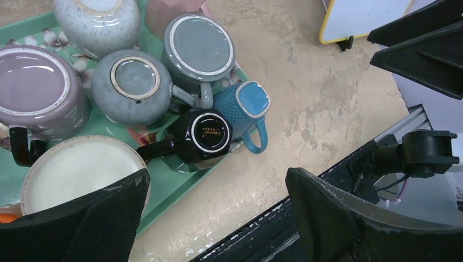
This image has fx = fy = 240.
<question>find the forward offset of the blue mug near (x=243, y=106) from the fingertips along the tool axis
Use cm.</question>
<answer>About 15.0 cm</answer>
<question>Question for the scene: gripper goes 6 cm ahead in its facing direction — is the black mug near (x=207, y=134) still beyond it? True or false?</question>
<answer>True</answer>
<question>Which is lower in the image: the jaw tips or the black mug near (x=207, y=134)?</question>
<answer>The jaw tips</answer>
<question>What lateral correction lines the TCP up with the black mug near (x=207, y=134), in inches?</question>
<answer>0.9 in to the left</answer>
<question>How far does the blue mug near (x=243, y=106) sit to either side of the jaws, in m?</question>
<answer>0.019 m to the right</answer>
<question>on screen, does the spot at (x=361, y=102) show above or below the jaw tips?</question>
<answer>Above</answer>
